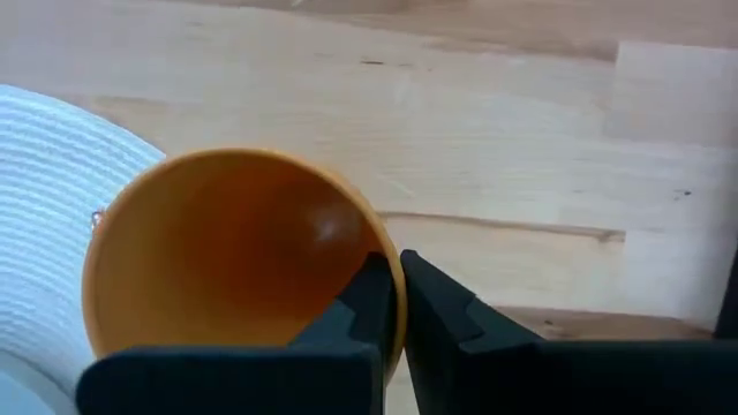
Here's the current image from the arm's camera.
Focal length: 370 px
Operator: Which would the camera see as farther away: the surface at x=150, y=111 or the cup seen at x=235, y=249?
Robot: Of the surface at x=150, y=111 and the cup seen at x=235, y=249, the one sitting further away is the surface at x=150, y=111.
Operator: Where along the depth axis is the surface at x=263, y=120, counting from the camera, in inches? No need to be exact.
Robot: The image puts the surface at x=263, y=120 at a depth of 7 inches.
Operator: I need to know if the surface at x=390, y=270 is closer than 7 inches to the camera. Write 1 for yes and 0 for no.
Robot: 1
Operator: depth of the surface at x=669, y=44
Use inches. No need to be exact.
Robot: The surface at x=669, y=44 appears at a camera distance of 7 inches.
